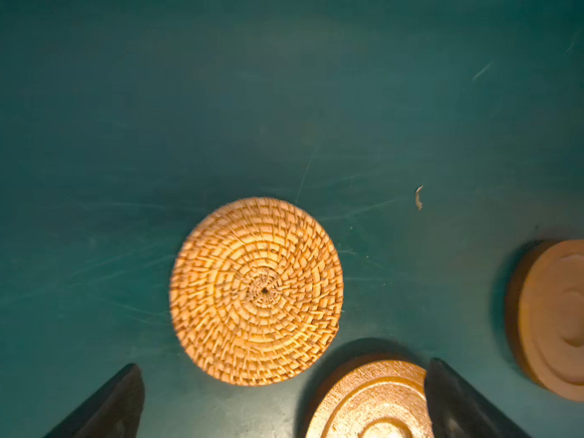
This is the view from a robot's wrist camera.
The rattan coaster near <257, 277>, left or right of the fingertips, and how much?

Left: 1.6 cm.

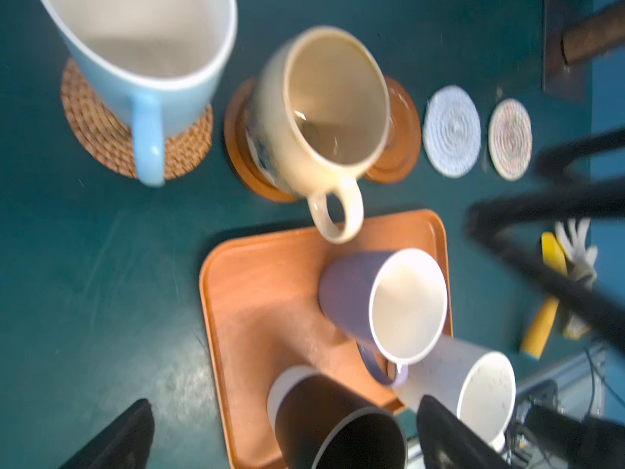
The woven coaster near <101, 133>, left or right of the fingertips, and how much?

Left: 13.9 cm.

